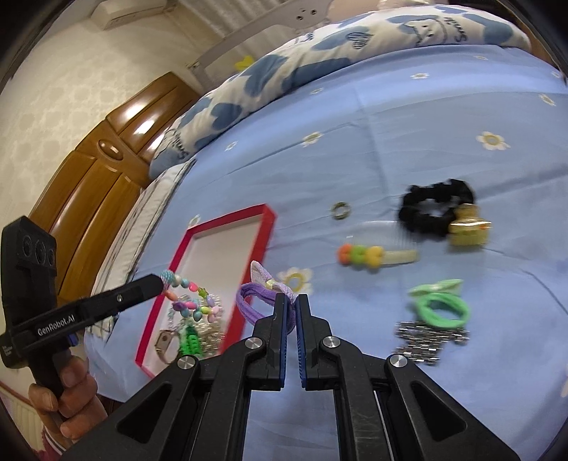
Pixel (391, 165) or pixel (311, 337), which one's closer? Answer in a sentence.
Looking at pixel (311, 337) and pixel (391, 165), the camera sits closer to pixel (311, 337).
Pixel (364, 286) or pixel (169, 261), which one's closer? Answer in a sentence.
Looking at pixel (169, 261) and pixel (364, 286), the camera sits closer to pixel (364, 286).
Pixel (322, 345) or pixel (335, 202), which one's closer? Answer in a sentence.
Looking at pixel (335, 202) and pixel (322, 345), the camera sits closer to pixel (322, 345).
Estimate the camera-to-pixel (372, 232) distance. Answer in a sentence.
From where the picture was taken, pixel (372, 232) is about 8.8 inches away.
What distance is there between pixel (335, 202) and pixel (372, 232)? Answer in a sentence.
Pixel (372, 232) lies at a distance from pixel (335, 202) of about 2.9 inches.
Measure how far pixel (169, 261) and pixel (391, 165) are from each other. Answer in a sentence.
The estimated distance from pixel (391, 165) to pixel (169, 261) is 18.6 inches.
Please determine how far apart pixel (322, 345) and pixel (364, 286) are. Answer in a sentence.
A straight line from pixel (322, 345) to pixel (364, 286) would be 5.2 inches long.
